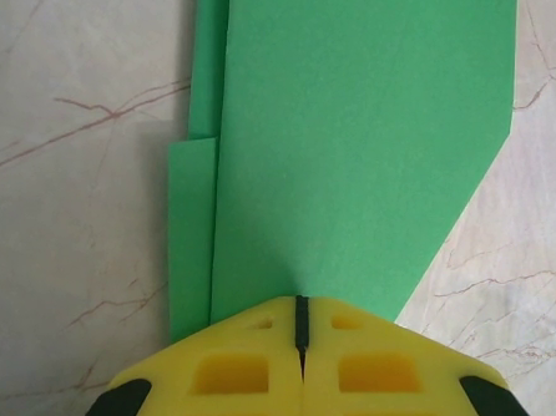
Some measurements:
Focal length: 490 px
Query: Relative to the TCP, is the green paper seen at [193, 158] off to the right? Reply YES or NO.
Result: NO
